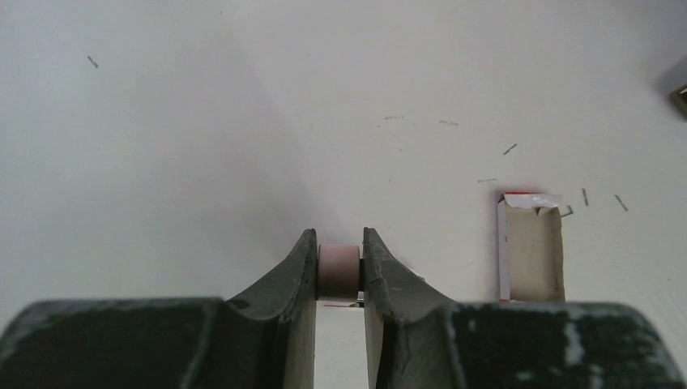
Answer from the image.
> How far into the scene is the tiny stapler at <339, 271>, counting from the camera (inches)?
4.9
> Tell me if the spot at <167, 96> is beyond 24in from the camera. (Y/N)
N.
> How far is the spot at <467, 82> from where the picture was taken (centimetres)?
25.7
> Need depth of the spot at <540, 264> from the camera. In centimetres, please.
21.9
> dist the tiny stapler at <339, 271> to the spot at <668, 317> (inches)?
8.9
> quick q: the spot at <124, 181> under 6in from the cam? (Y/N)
N.
